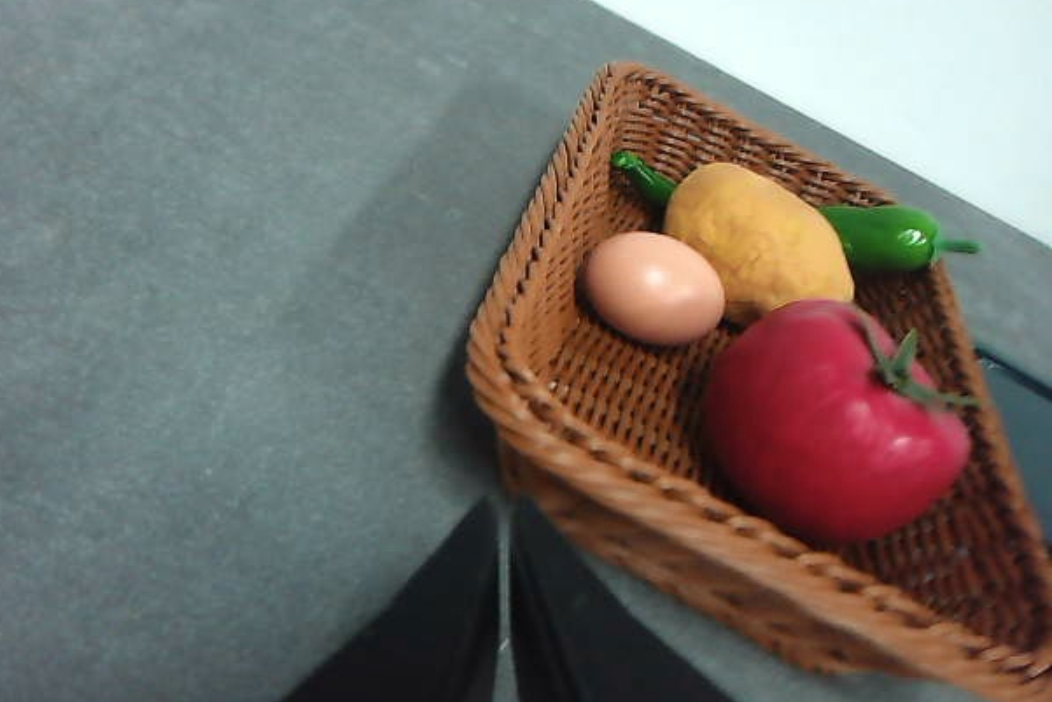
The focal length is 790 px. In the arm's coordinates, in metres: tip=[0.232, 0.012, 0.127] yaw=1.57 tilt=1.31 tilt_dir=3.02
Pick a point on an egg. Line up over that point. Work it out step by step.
Egg: at (650, 286)
Where the gripper would land: below the picture
Offset right in the picture: about 0.080 m
Offset up in the picture: about 0.174 m
Picture right, in the arm's axes = (cos(yaw), sin(yaw)) = (cos(1.57), sin(1.57)) = (0.001, 1.000)
Picture up, in the arm's axes = (-sin(yaw), cos(yaw)) = (-1.000, 0.001)
Move = offset right * picture right + offset up * picture up = 0.080 * (0.001, 1.000) + 0.174 * (-1.000, 0.001) = (-0.174, 0.080) m
Goal = tip + move = (0.232, 0.012) + (-0.174, 0.080) = (0.058, 0.092) m
Distance to move = sqrt((-0.174)^2 + 0.080^2) = 0.192 m
Lined up before moving (within 0.02 m)? 0.192 >= 0.02, so no
